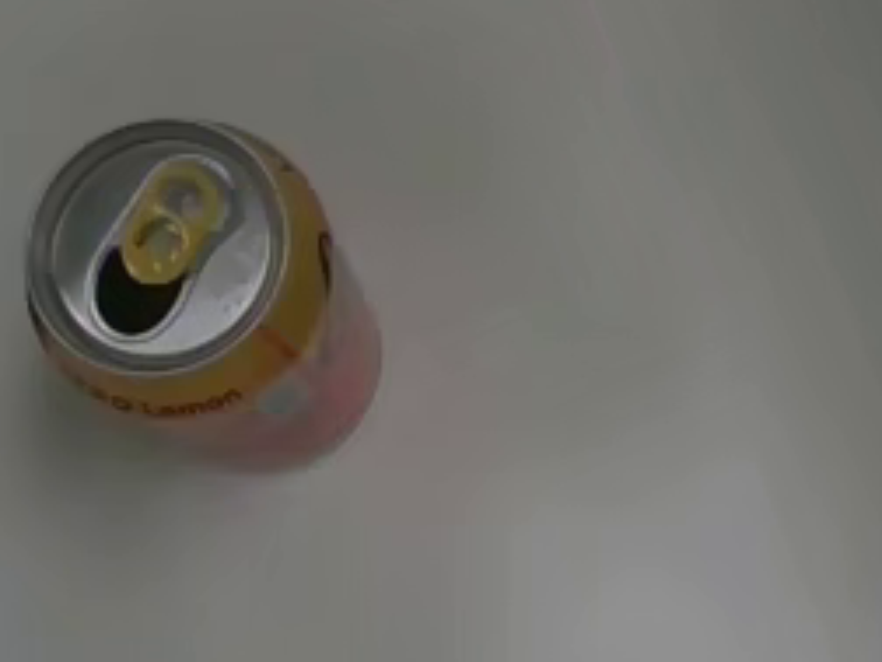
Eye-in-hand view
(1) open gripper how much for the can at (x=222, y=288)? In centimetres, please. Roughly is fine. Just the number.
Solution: 6
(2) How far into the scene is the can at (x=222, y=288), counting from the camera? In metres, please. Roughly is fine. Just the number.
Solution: 0.28
